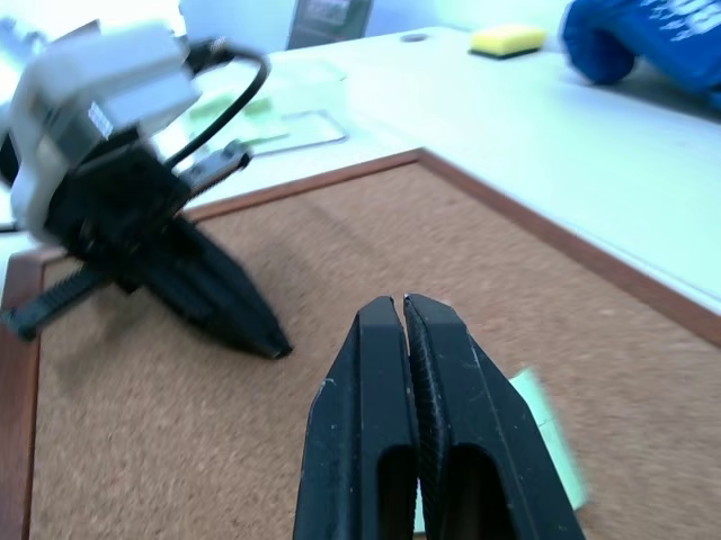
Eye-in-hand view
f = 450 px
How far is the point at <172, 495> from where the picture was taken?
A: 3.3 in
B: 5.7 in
B
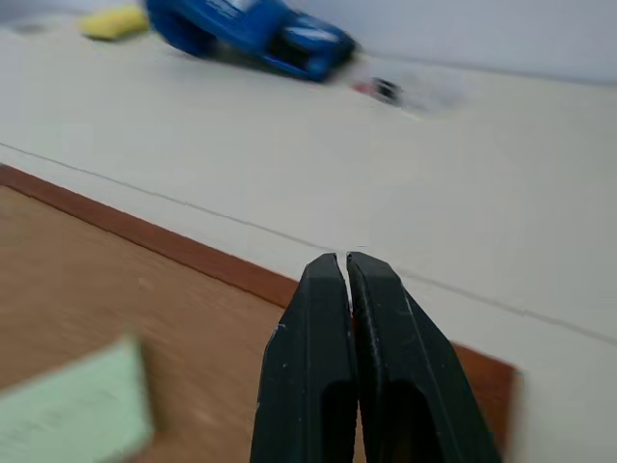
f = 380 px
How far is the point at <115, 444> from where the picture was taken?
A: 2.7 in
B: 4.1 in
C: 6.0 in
C
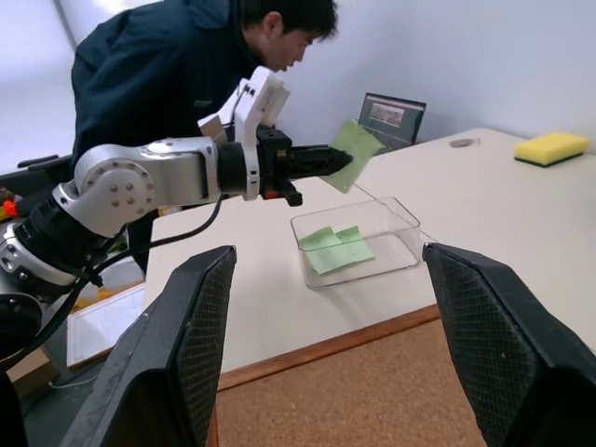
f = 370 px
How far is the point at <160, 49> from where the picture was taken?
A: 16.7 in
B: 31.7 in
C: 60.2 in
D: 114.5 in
B
